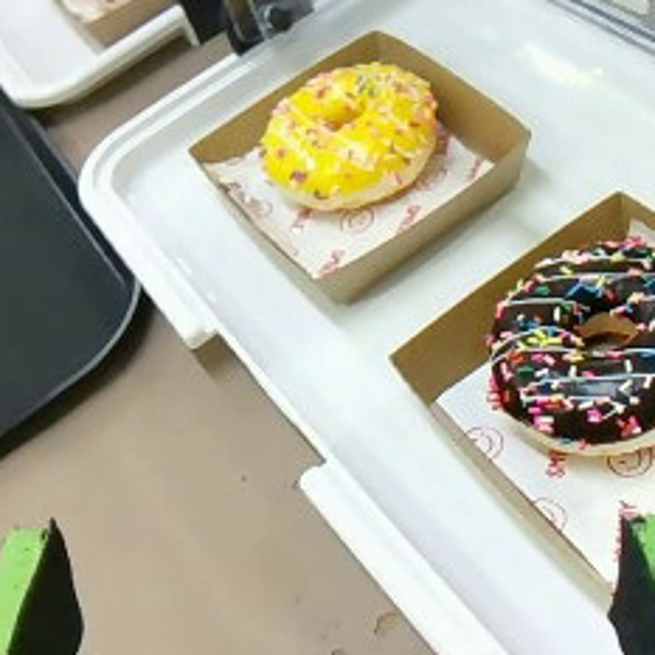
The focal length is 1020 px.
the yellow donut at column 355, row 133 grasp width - 8.8 cm.
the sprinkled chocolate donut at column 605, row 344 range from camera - 38.1 cm.
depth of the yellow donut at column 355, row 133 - 50.5 cm.
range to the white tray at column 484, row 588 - 36.4 cm.
